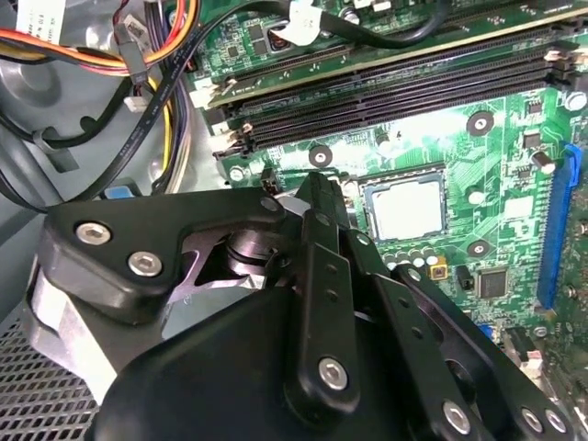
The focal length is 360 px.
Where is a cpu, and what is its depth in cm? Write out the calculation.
Location: (407, 207)
Endpoints: (370, 215), (443, 200)
Apparent size = sqrt((443 - 370)**2 + (215 - 200)**2) = 75 px
Actual size ~ 3.8 cm
Distance from the camera = focal length * actual size / apparent size = 360 * 3.8 / 75 = 18.2 cm
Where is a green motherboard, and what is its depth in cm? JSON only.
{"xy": [496, 165], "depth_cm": 17.7}
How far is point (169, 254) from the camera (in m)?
0.076
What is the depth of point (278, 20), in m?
0.146
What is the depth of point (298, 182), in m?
0.191
